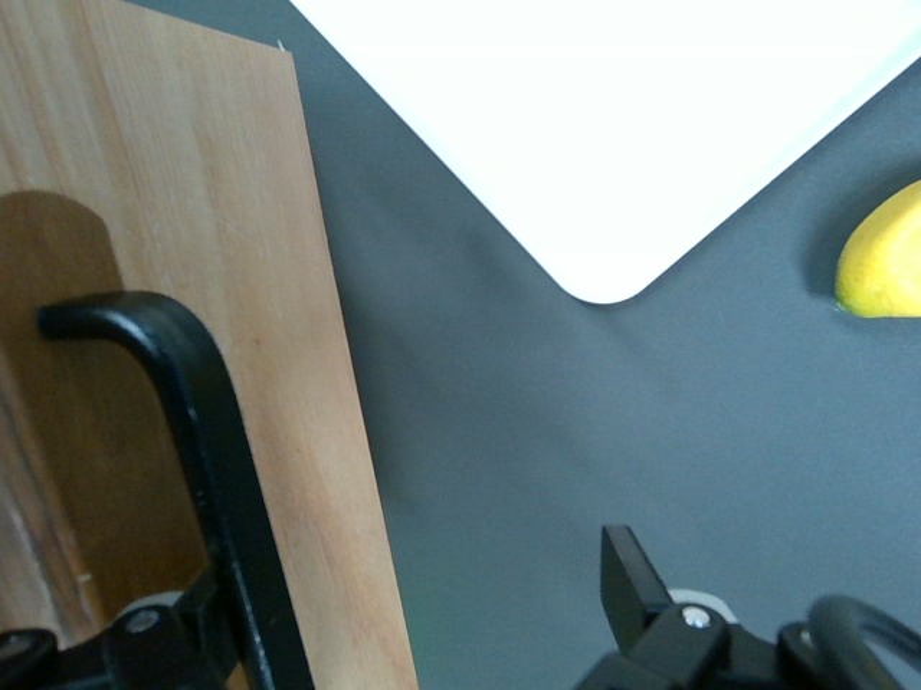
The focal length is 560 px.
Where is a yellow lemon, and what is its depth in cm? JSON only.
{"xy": [878, 283], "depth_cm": 26.1}
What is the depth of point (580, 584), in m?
0.419
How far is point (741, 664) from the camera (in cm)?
9.1
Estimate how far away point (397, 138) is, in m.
0.357
